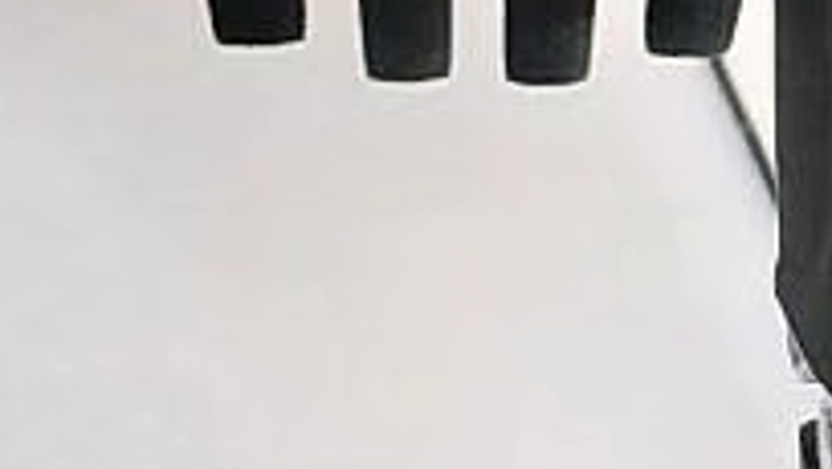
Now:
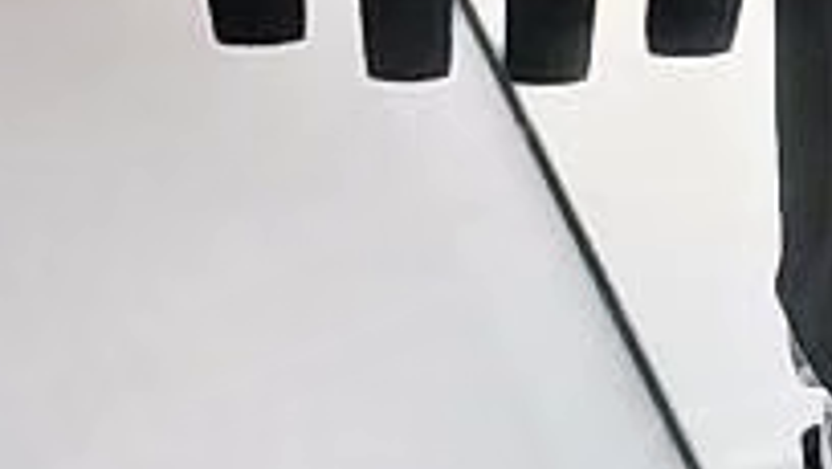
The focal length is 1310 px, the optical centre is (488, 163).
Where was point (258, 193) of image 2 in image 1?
[506, 174]
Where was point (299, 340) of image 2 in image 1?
[544, 322]
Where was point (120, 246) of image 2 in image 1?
[384, 216]
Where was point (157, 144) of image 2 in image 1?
[415, 119]
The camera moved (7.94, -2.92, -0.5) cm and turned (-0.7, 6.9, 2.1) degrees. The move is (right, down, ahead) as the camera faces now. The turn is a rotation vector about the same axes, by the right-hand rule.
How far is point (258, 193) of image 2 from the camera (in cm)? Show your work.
Same point in image 1: (506, 174)
Lens distortion: small
With the camera's turn undone = (506, 174) rotated by (0.7, -6.9, -2.1) degrees = (348, 160)
Shift in x = 348 - 258 = 90 px
Pixels from centre = 348 - 488 = -140 px
Depth = (focal length · move right - pixels from centre · move ahead) / shift = (1310 · 7.94 - (-140) · (-0.5)) / 90 = (10401.4 - 70) / 90 = 10331.4 / 90 = 114.8 cm
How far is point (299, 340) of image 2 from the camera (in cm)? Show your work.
Same point in image 1: (544, 322)
Lens distortion: small
With the camera's turn undone = (544, 322) rotated by (0.7, -6.9, -2.1) degrees = (392, 307)
Shift in x = 392 - 299 = 93 px
Pixels from centre = 392 - 488 = -96 px
Depth = (focal length · move right - pixels from centre · move ahead) / shift = (1310 · 7.94 - (-96) · (-0.5)) / 93 = (10401.4 - 48) / 93 = 10353.4 / 93 = 111.3 cm
